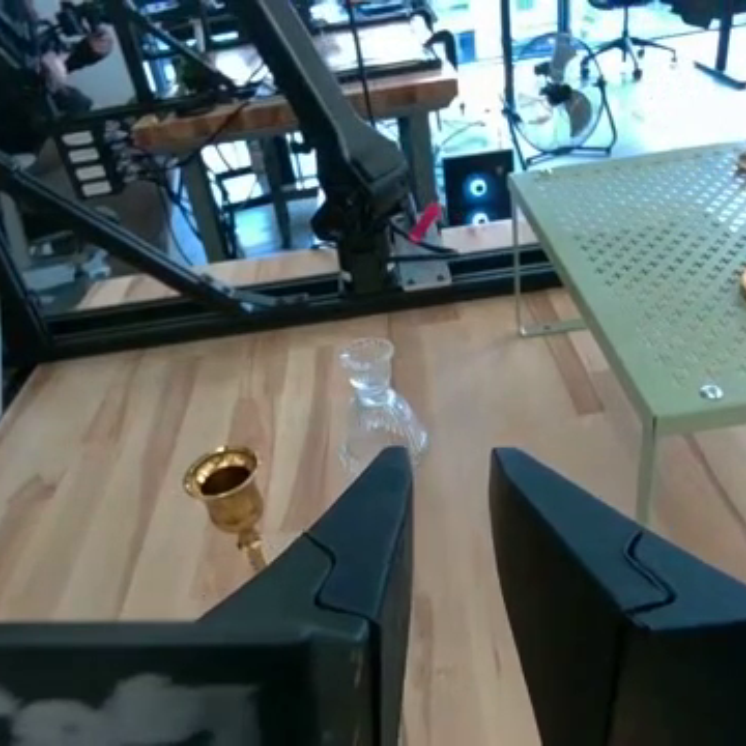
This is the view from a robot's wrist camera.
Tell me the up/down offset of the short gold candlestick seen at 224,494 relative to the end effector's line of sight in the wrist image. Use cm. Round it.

I'd say 9 centimeters down.

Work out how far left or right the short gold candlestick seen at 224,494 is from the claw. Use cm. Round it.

That's 8 centimeters to the left.

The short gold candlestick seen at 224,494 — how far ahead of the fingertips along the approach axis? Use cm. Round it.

That'd be 14 centimeters.

